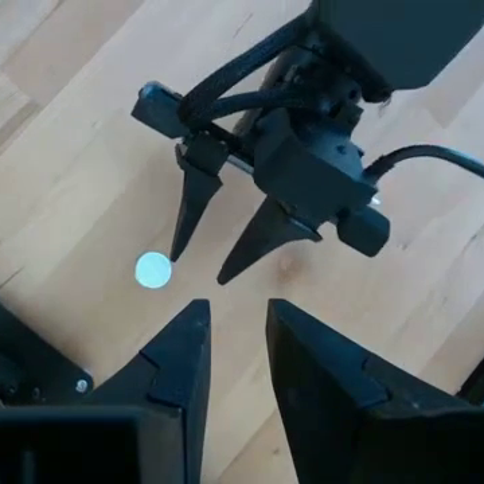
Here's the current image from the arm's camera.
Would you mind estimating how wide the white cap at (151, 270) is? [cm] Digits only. 3.1
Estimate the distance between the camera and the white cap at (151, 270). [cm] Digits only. 37.9
